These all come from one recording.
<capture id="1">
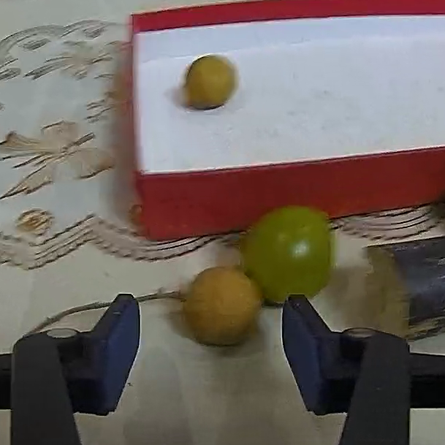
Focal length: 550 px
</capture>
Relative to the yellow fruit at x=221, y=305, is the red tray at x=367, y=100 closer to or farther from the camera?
farther
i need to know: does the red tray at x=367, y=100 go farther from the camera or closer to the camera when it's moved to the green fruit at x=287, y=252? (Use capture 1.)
closer
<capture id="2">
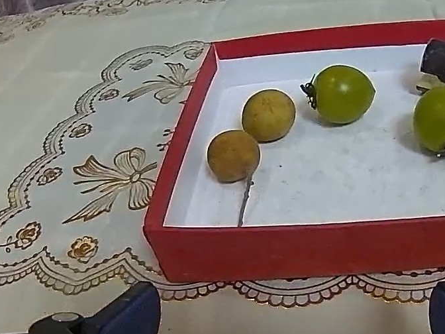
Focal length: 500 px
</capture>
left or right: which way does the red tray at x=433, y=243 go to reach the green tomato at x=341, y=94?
left
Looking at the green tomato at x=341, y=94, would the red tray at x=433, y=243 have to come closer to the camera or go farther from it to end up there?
farther
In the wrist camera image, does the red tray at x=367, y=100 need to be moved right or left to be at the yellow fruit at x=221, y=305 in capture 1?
left
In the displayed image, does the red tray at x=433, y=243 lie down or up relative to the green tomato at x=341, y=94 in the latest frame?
down
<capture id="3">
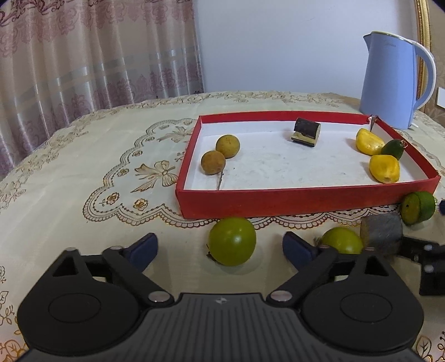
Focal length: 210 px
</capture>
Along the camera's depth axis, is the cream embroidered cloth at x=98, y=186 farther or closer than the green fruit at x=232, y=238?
farther
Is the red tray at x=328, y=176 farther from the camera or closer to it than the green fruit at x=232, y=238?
farther
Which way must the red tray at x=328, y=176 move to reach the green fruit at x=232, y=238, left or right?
left
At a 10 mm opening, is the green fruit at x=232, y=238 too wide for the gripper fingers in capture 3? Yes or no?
yes
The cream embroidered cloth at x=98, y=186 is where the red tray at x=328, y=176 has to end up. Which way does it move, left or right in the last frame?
left
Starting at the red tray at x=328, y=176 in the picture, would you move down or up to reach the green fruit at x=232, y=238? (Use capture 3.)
down
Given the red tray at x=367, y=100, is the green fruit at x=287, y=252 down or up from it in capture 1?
down
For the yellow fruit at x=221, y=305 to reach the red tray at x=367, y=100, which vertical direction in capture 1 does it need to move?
up
